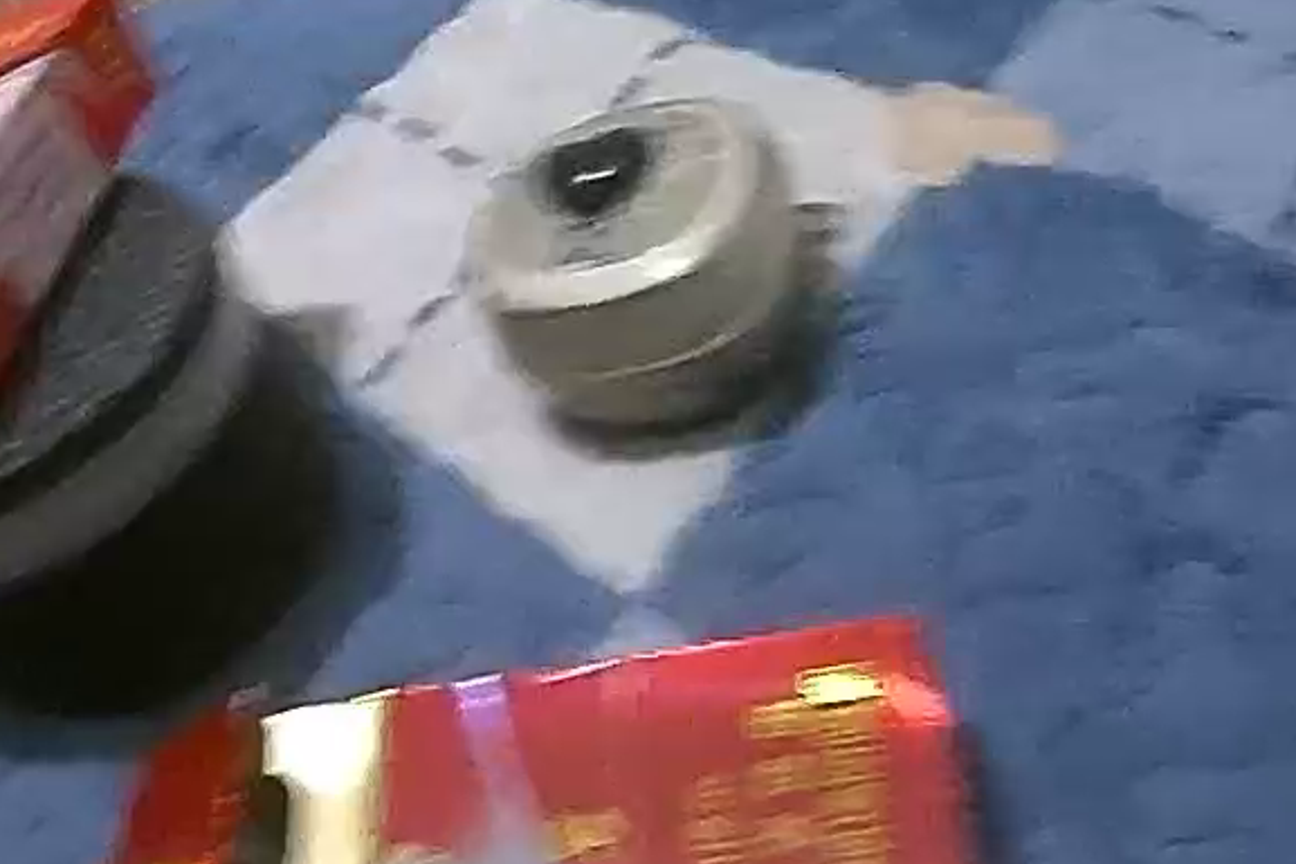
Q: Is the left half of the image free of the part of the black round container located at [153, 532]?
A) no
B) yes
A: A
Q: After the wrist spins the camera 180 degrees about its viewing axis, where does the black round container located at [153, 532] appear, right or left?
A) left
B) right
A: B
